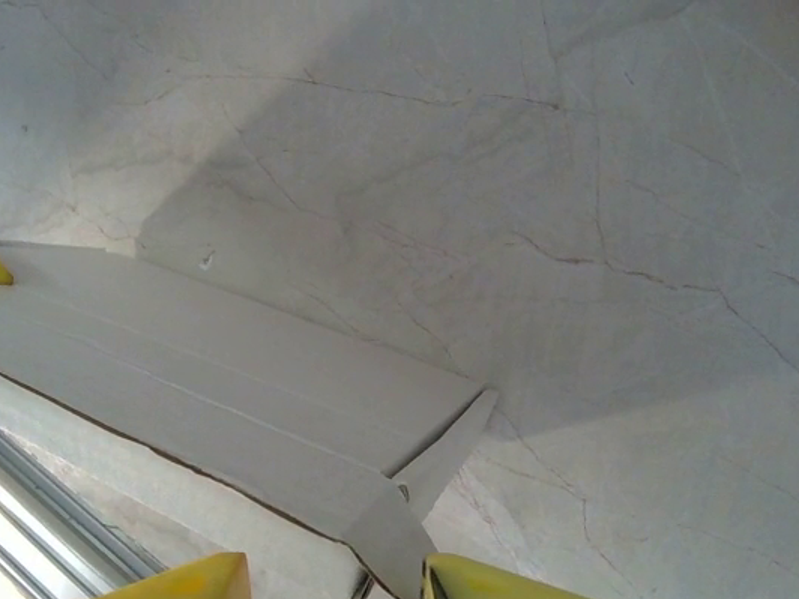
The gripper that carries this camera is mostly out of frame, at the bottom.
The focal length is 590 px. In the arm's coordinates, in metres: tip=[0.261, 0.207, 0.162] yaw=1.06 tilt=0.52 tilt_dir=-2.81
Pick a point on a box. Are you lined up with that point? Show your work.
Box: pixel (183, 377)
Where the gripper would land: (361, 552)
Gap right in the picture: about -0.058 m
Gap up in the picture: about 0.025 m
Picture right, in the arm's axes = (cos(yaw), sin(yaw)) = (cos(1.06), sin(1.06)) = (0.489, 0.872)
Picture up, in the arm's axes = (-sin(yaw), cos(yaw)) = (-0.872, 0.489)
Move = gap right * picture right + gap up * picture up = -0.058 * (0.489, 0.872) + 0.025 * (-0.872, 0.489) = (-0.050, -0.038) m
Goal = tip + move = (0.261, 0.207) + (-0.050, -0.038) = (0.211, 0.169) m
Length of the move = sqrt((-0.050)^2 + (-0.038)^2) = 0.063 m
Lined up (within 0.02 m)? 0.063 >= 0.02, so no
